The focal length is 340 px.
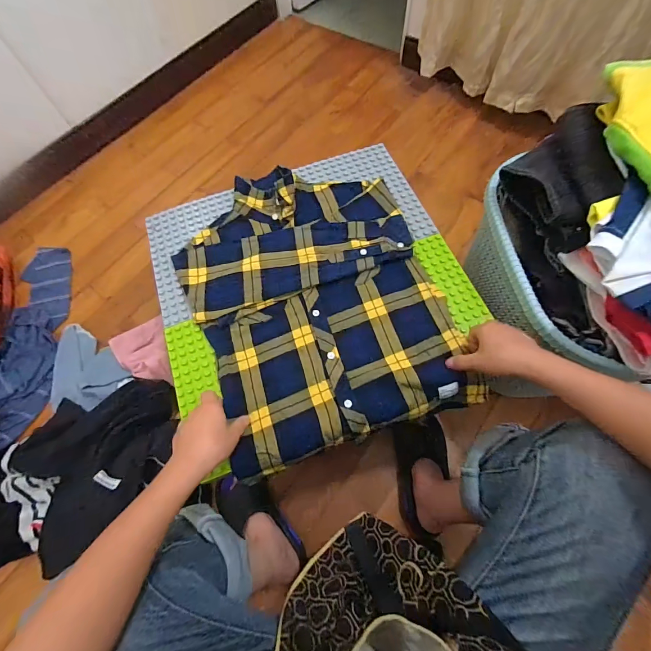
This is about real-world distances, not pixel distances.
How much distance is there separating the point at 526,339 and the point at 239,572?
496 mm

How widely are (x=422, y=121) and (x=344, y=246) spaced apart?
89.6 centimetres

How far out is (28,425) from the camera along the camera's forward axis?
0.809 m

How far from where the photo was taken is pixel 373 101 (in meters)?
1.211

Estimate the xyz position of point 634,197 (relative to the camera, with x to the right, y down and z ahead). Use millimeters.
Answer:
(357, -148, 392)

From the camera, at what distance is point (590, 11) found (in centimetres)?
79.9

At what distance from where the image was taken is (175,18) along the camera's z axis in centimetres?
136.4

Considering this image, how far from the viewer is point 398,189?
2.150ft

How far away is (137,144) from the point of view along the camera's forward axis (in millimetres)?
1176

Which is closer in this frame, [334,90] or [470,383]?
[470,383]

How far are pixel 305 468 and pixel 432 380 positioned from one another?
0.408 metres

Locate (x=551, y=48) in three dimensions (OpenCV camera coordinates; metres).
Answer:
(0.598, -0.734, 0.899)

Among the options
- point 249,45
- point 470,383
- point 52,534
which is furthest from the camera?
point 249,45

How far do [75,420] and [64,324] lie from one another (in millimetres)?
298

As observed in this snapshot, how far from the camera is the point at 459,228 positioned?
38.02 inches

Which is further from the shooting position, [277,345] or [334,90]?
[334,90]

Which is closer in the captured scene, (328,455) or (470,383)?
(470,383)

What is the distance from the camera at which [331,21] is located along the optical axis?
1.439 meters

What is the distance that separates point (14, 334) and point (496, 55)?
5.039ft

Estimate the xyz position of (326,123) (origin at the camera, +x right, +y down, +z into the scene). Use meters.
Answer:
(0.005, -0.714, 1.199)

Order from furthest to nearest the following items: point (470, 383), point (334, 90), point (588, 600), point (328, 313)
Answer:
point (334, 90)
point (328, 313)
point (470, 383)
point (588, 600)

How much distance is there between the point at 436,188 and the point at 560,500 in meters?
0.990

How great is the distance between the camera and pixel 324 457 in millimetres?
768
